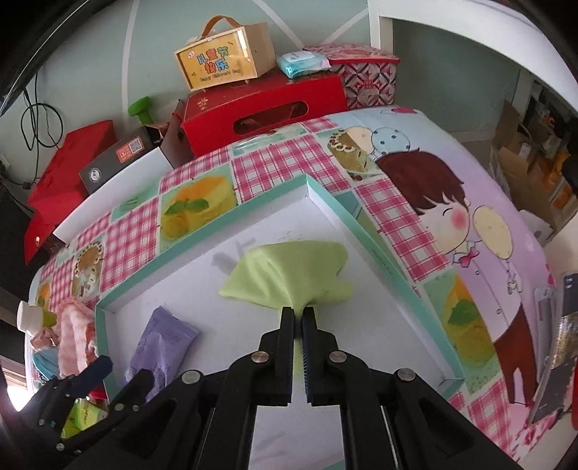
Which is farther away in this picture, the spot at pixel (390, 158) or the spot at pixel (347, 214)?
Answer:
spot at pixel (390, 158)
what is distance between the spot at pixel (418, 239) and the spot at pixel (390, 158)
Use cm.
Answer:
12.0
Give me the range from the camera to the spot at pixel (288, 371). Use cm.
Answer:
7.5
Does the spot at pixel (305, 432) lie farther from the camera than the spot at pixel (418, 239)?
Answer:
no
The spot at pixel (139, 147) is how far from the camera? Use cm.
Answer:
30.8
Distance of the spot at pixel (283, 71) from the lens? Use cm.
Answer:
37.2
